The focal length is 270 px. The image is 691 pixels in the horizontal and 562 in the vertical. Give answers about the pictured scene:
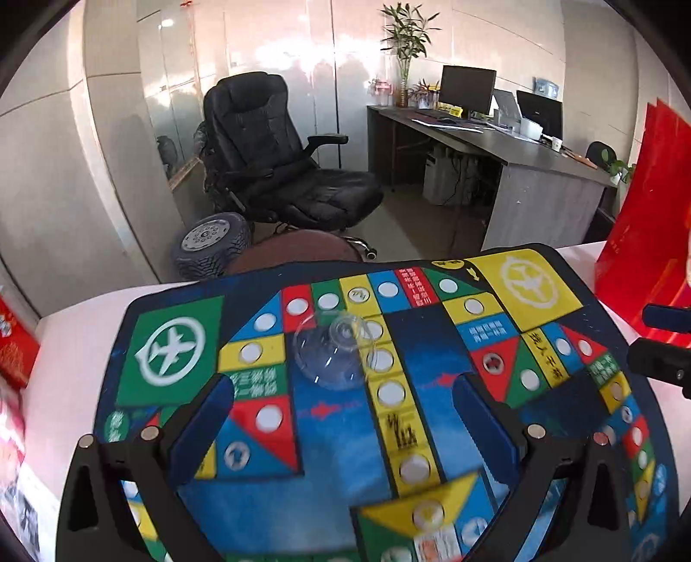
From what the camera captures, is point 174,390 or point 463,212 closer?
point 174,390

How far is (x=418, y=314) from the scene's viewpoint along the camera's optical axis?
234 millimetres

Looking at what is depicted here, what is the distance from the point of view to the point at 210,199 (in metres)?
1.484

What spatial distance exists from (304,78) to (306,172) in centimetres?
93.8

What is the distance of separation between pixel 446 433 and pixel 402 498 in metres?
0.055

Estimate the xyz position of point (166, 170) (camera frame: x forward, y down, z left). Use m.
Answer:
(1.235, -0.792, 1.069)

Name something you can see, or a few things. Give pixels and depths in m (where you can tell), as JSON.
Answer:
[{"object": "small clear plastic cup", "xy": [335, 350]}, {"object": "black office chair", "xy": [277, 160], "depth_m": 1.261}, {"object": "colourful flight-chess mat", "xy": [432, 372], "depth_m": 0.194}, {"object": "desk", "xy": [518, 160], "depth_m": 0.650}, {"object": "round white table", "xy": [74, 368]}, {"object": "tyre", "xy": [212, 249], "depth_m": 0.813}]

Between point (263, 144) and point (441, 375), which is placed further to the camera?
point (263, 144)

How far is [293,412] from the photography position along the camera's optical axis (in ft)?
0.590

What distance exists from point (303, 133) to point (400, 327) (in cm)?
209.5

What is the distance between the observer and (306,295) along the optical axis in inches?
10.26

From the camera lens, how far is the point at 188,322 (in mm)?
246

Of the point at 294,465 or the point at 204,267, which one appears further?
the point at 204,267

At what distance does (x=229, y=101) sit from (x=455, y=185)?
5.435 feet

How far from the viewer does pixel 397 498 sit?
0.433ft

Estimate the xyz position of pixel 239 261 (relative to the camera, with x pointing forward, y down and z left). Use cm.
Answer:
(58.0, -8.9, 23.4)

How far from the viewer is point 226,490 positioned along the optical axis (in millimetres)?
137

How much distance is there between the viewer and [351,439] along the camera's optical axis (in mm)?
164
